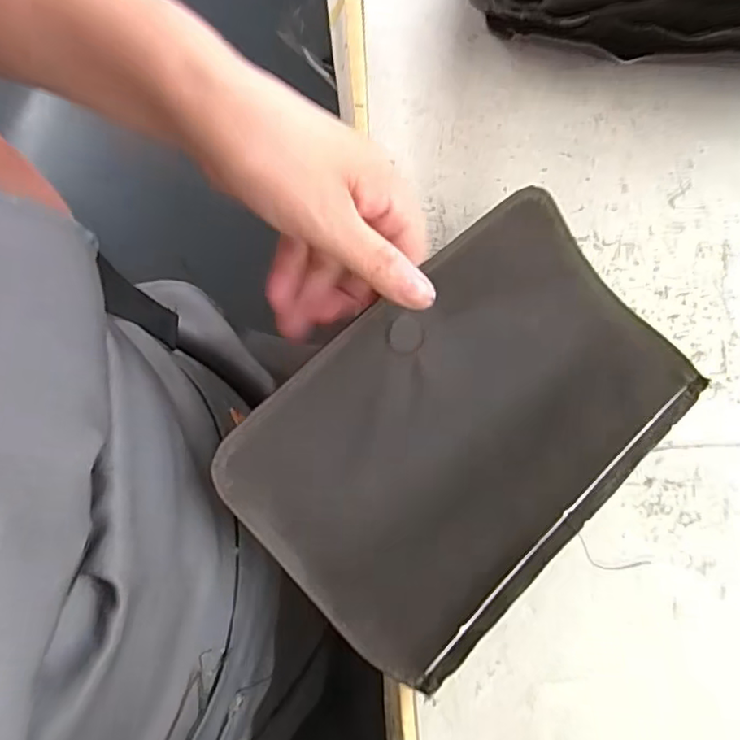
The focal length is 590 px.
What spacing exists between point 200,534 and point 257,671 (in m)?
0.10

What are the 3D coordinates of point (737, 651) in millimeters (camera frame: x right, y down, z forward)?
(178, 136, 285)

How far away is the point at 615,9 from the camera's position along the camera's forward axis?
1.096ft

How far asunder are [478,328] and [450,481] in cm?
7.8

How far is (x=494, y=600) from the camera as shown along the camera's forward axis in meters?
0.27

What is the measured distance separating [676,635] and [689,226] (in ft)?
0.75

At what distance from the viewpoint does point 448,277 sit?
29.0cm

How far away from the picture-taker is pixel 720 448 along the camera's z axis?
1.018 feet

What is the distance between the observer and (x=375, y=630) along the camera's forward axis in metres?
0.27

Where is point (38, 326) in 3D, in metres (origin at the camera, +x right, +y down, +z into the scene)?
(-0.101, -0.013, 0.179)

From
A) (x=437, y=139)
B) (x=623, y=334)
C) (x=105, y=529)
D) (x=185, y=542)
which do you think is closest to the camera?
(x=105, y=529)

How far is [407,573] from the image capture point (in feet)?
0.92

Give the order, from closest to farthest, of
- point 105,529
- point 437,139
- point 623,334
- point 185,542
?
point 105,529 < point 185,542 < point 623,334 < point 437,139

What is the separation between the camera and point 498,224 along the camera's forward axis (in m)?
0.30

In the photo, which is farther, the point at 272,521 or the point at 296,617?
the point at 296,617

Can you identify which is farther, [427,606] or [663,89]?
[663,89]

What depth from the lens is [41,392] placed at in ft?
0.58

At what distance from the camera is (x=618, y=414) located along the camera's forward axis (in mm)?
306

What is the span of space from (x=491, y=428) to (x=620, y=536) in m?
0.08

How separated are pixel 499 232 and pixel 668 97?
6.90 inches

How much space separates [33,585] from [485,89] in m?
0.35

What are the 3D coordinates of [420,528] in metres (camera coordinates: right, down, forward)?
(0.025, 0.078, 0.288)

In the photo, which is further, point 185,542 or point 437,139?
point 437,139
